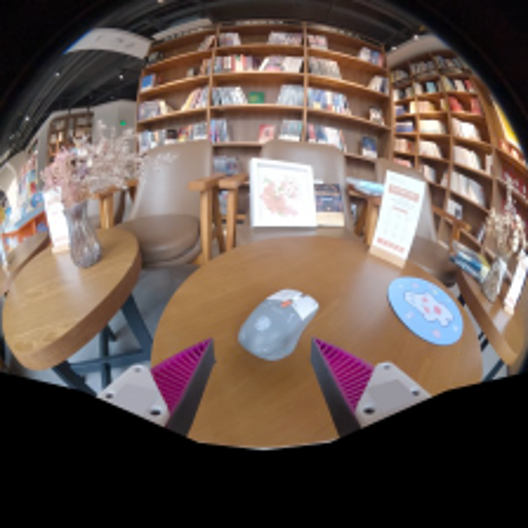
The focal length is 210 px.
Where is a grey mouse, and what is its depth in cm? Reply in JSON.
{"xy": [274, 328], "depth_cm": 23.1}
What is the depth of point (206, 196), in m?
0.748
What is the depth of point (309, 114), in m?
1.559
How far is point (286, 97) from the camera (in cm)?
136.2
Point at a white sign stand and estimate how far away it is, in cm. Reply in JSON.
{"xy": [401, 199], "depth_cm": 38.4}
